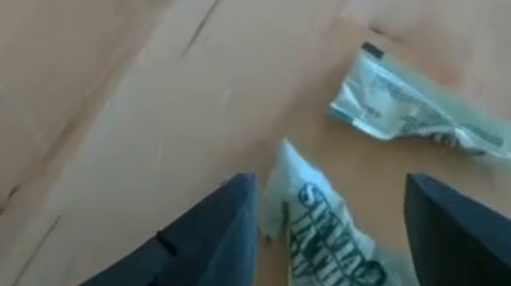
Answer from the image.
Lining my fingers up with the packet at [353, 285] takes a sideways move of 3 mm to the right.
